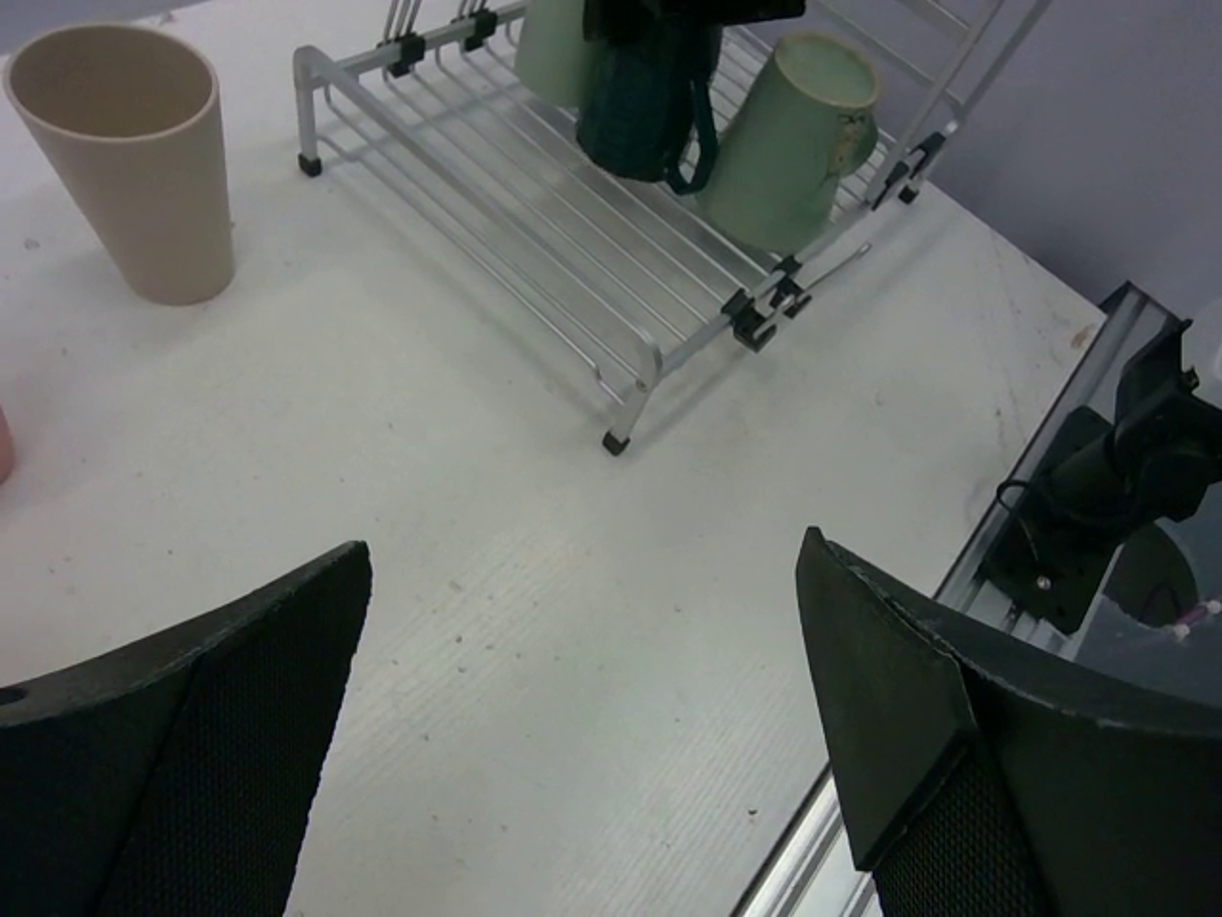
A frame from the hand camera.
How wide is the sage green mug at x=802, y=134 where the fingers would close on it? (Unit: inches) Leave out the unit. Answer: 3.4
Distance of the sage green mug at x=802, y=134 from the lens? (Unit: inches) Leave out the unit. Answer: 18.2
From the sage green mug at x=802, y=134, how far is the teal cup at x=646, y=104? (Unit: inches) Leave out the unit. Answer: 4.0
